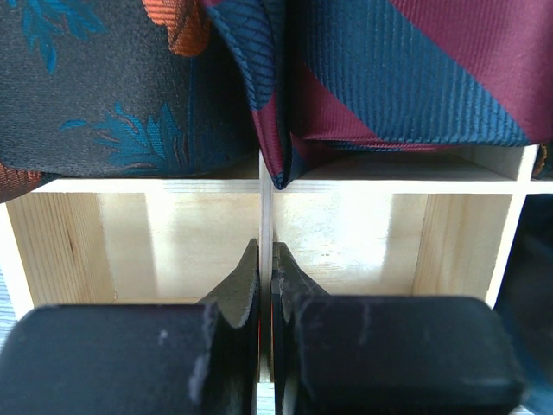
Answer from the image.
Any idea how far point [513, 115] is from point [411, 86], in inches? Roughly 0.8 inches
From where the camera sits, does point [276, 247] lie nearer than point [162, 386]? Nope
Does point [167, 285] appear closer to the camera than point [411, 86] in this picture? Nope
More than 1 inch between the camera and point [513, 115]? Yep
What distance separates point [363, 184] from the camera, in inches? Roughly 3.5 inches
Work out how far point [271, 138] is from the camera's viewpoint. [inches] Roughly 2.8 inches
